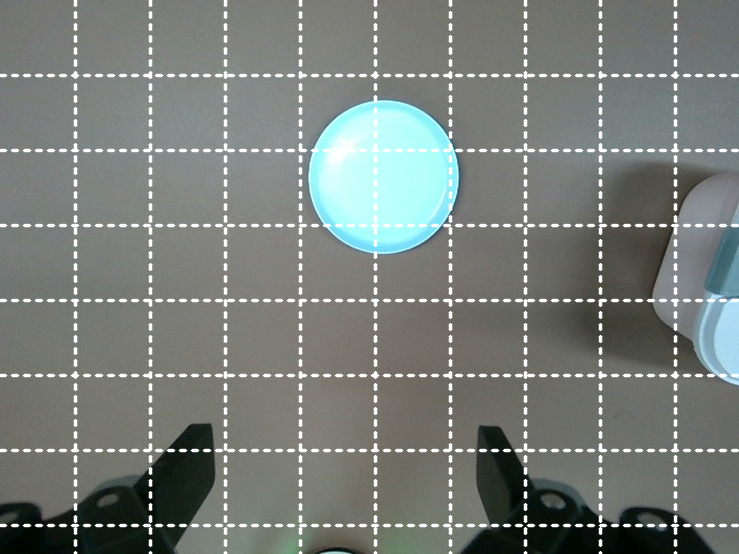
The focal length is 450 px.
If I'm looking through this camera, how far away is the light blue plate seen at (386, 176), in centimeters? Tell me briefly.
Looks like 56 cm.

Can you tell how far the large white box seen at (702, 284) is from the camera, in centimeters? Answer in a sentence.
The depth is 46 cm.

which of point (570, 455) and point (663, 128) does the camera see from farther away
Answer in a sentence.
Point (570, 455) is more distant.

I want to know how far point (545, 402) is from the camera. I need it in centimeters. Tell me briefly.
Estimated at 62 cm.

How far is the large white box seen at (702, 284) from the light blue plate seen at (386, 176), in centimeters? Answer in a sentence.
I get 37 cm.

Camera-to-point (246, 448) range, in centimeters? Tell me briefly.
Close to 67 cm.

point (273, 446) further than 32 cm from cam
yes

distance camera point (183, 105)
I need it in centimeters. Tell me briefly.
Approximately 56 cm.

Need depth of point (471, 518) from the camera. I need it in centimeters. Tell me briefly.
Somewhere near 67 cm.

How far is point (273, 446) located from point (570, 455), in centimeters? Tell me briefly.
Around 44 cm, point to point.

